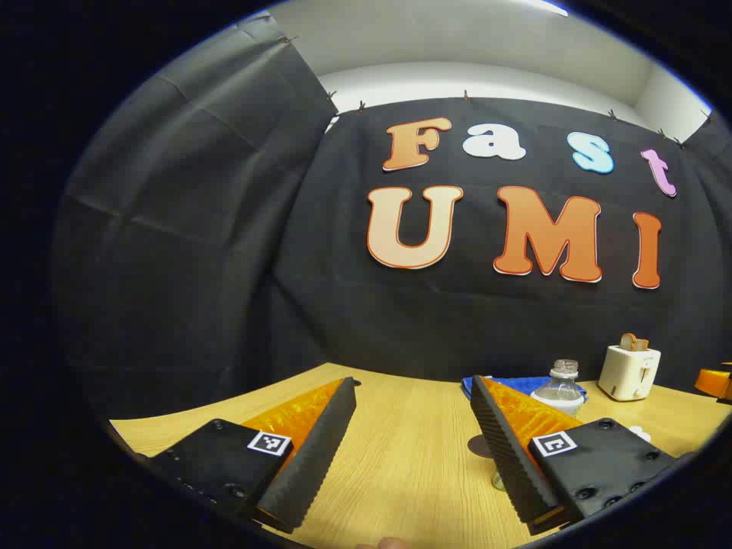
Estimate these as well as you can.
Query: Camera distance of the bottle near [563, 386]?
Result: About 15.7 centimeters.
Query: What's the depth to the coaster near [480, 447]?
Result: About 26.9 centimeters.
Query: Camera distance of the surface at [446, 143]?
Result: About 72.6 centimeters.
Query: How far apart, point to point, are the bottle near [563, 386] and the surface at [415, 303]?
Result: About 53.6 centimeters.
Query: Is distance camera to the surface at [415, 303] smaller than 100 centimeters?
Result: Yes.
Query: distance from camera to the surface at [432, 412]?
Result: About 42.0 centimeters.
